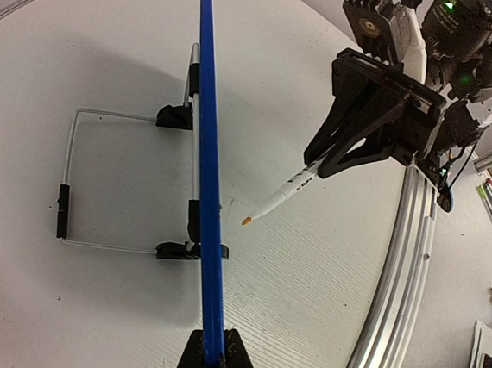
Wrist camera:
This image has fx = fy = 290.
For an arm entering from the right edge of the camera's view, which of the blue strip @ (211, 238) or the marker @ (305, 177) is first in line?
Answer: the marker
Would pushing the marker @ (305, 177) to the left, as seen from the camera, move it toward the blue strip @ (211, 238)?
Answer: yes
